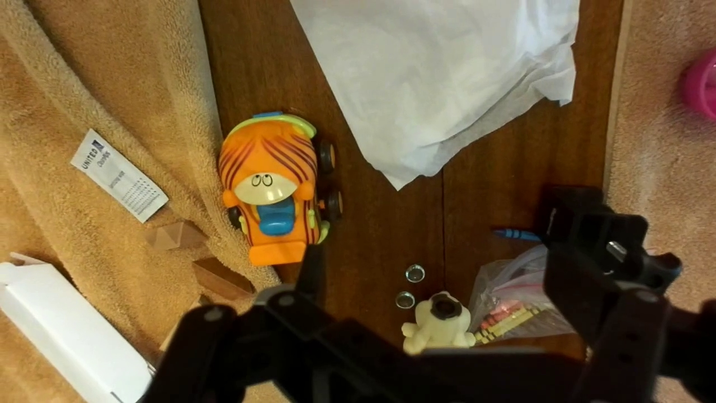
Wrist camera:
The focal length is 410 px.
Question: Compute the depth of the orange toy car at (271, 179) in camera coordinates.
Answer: It's 30.8 centimetres away.

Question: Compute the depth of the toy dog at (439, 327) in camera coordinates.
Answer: It's 36.7 centimetres away.

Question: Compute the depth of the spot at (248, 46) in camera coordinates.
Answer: It's 33.3 centimetres away.

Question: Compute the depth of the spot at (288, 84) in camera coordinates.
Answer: It's 34.3 centimetres away.

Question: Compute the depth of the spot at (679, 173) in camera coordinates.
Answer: It's 35.4 centimetres away.

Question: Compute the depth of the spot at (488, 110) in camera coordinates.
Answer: It's 34.2 centimetres away.

